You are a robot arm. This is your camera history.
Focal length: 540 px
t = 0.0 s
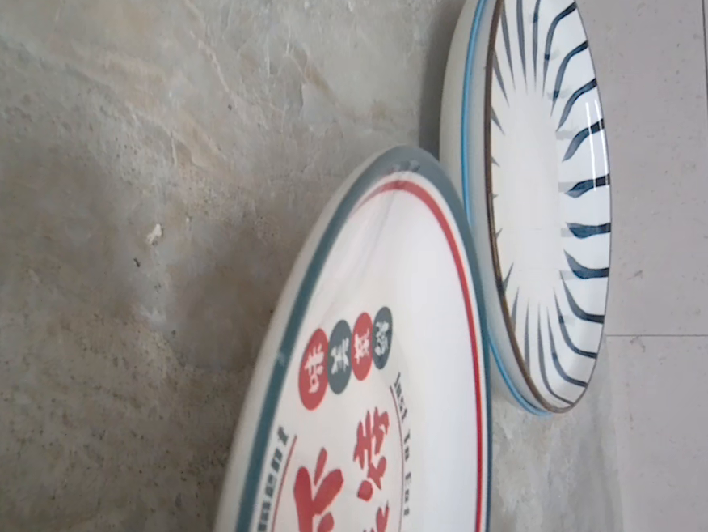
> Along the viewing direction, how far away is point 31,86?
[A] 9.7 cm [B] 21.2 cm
[A] 9.7 cm
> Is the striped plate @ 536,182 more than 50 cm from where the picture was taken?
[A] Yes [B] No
[B] No
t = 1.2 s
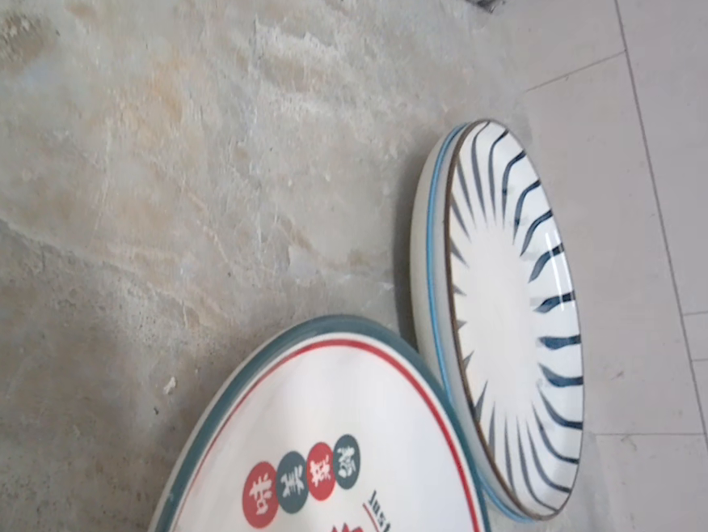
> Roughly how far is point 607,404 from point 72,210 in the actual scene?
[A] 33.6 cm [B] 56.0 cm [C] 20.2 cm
[B] 56.0 cm
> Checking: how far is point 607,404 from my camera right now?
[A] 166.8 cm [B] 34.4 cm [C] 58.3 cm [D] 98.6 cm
[C] 58.3 cm
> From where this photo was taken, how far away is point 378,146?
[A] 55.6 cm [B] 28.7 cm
[B] 28.7 cm
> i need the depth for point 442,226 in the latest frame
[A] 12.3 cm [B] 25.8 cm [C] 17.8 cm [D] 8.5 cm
[B] 25.8 cm
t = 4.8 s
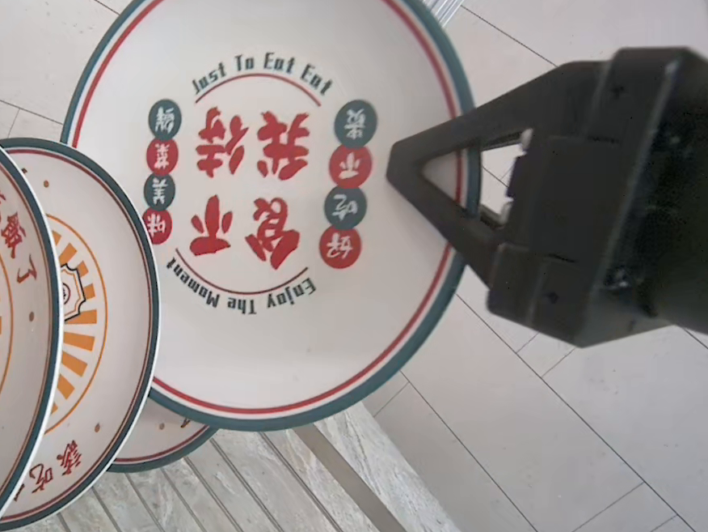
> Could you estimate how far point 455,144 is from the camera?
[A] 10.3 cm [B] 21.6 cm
[B] 21.6 cm
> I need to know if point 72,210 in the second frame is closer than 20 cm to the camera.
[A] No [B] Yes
[B] Yes
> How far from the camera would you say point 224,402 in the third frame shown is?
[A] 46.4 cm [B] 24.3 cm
[B] 24.3 cm
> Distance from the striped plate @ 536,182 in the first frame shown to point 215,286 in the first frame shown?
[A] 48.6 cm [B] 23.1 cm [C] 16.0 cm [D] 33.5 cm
[B] 23.1 cm
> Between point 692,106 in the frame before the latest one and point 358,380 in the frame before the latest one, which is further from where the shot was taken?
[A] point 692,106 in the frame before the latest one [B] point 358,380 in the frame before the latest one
[A] point 692,106 in the frame before the latest one
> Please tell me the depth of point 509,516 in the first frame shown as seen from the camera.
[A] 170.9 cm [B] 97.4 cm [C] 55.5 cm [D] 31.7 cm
[D] 31.7 cm
